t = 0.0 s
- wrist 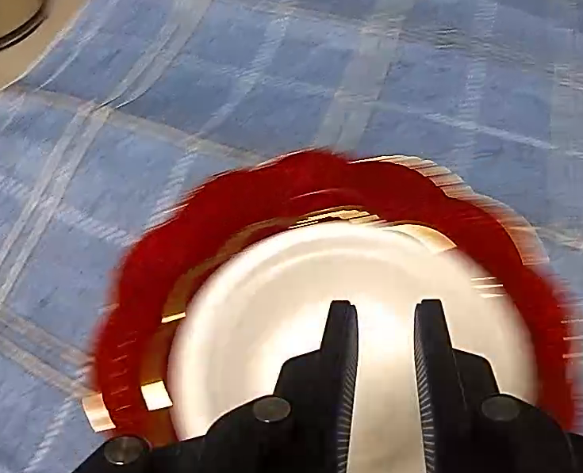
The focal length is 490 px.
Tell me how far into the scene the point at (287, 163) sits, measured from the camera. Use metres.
around 0.241 m
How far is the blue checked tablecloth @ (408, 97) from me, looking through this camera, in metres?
around 0.323 m
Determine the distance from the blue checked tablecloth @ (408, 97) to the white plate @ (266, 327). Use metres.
around 0.202 m
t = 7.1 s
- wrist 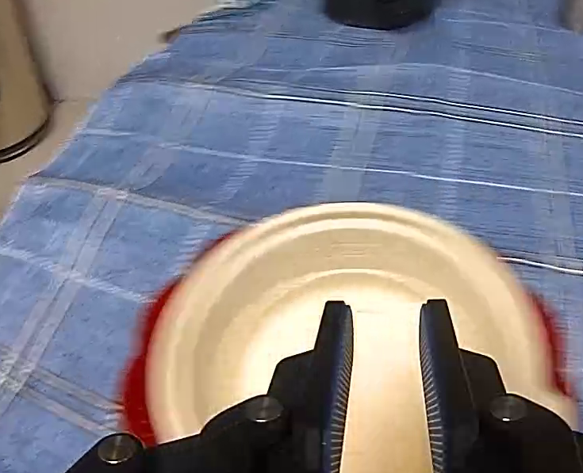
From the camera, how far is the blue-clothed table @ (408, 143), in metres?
around 0.377 m
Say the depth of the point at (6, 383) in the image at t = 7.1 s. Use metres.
around 0.260 m
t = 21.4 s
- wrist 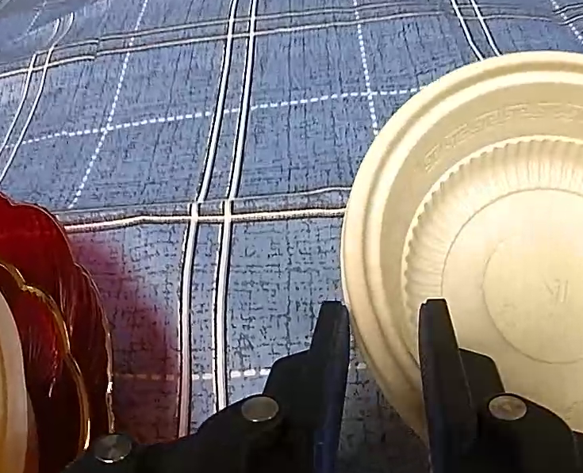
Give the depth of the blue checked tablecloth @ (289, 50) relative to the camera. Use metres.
around 0.292 m
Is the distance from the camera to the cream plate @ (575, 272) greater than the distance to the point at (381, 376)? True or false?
true
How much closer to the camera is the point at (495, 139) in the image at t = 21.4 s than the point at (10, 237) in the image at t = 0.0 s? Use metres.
0.110 m
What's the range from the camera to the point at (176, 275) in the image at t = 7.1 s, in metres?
around 0.310 m
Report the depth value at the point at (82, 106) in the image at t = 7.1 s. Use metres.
around 2.046 m
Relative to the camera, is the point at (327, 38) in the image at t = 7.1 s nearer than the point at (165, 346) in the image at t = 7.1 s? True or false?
false
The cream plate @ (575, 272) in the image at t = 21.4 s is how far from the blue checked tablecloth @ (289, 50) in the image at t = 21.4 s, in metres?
around 0.217 m
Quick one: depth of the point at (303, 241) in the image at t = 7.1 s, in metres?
around 0.219 m
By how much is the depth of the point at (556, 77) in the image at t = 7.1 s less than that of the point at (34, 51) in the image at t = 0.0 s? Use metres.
1.205 m
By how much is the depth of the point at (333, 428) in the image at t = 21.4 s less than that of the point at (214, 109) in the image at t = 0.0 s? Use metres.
0.239 m
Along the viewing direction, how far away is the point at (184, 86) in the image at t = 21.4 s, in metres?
around 0.286 m
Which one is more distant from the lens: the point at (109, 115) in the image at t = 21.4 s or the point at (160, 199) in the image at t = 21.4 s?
the point at (109, 115) in the image at t = 21.4 s
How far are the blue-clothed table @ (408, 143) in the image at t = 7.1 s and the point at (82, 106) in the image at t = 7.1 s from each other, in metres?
around 2.042 m
